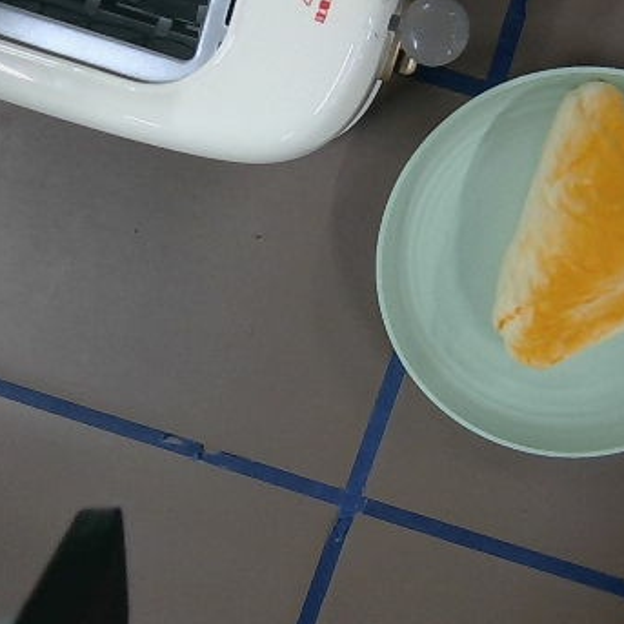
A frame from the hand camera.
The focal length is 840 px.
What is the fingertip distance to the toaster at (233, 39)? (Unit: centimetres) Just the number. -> 17.3
